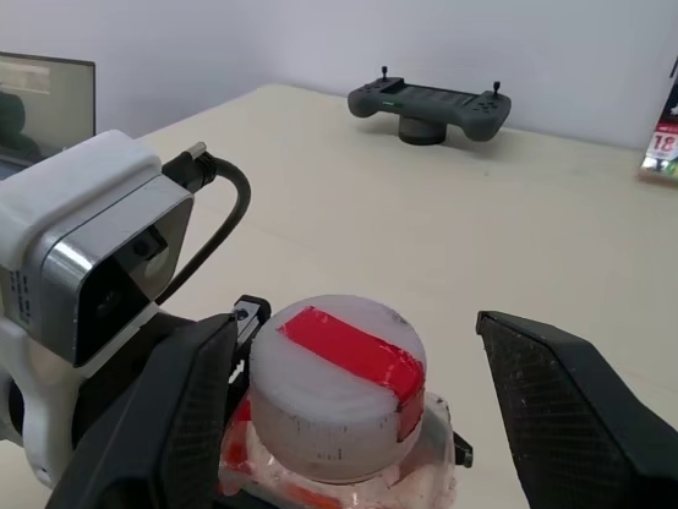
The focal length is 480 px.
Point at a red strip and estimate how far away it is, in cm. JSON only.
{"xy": [357, 351], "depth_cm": 10.4}
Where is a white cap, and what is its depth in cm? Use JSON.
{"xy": [331, 357], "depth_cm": 10.3}
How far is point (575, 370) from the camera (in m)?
0.071
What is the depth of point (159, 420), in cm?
6.3
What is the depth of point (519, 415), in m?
0.085
